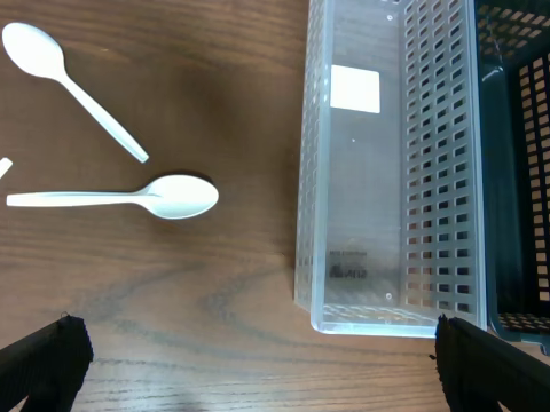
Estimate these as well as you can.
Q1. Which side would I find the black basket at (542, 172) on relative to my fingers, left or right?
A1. Right for the black basket at (542, 172).

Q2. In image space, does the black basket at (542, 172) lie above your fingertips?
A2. Yes.

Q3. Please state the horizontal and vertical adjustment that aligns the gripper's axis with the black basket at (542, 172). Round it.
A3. It's 0.28 m to the right and 0.06 m down in the gripper's frame.

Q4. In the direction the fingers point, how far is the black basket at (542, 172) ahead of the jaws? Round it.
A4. Close to 0.27 m.

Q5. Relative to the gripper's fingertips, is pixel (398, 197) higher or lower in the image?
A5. In the image, pixel (398, 197) appears higher than the gripper's fingertips.

